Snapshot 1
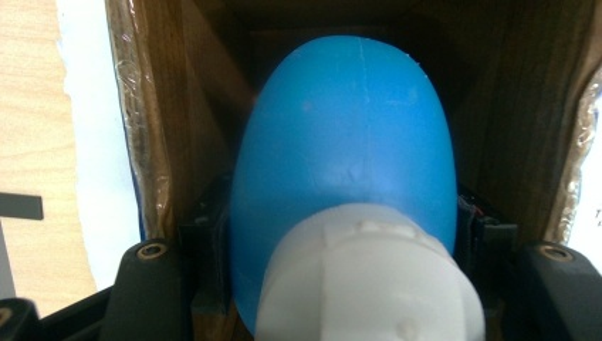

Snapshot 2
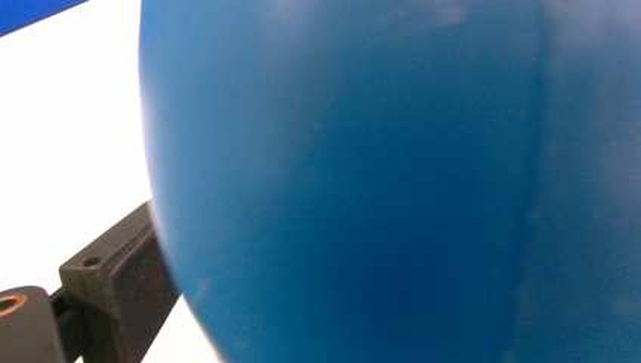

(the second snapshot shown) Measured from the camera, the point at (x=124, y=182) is 20.5 cm away.
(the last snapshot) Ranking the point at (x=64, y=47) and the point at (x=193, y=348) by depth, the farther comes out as the point at (x=64, y=47).
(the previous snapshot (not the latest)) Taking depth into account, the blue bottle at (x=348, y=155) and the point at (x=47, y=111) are 27.2 cm apart.
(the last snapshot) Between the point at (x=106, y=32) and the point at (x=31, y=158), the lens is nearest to the point at (x=31, y=158).
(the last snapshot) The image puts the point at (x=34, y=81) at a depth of 26.4 cm.
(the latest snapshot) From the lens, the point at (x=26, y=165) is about 21.1 cm away.
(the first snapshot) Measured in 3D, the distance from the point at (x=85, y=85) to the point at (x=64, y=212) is 11.1 cm.
